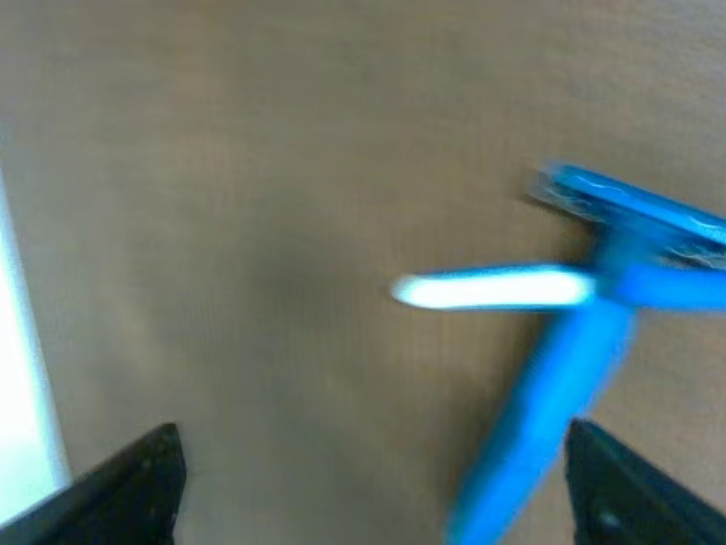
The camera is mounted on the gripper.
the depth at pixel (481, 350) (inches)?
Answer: about 5.6 in
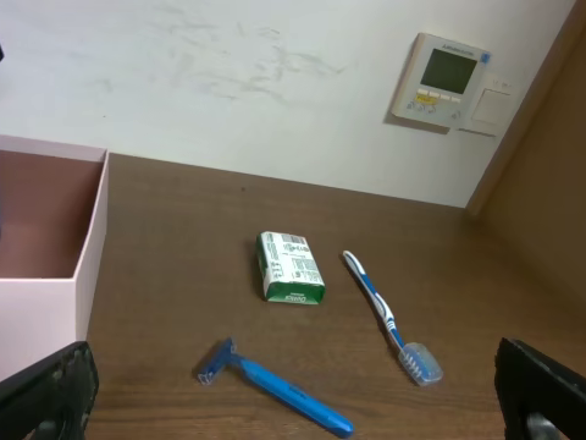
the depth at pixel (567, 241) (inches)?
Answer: about 23.6 in
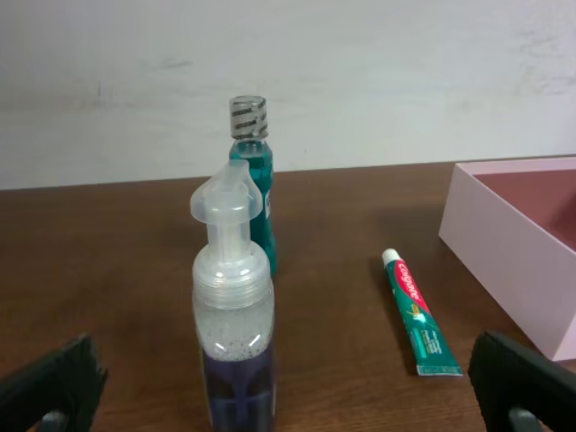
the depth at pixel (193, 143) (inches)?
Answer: about 23.5 in
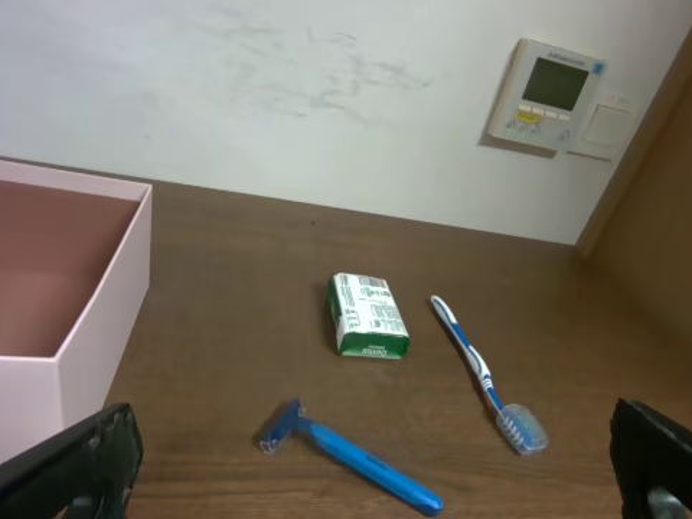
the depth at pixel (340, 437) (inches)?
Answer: about 11.5 in
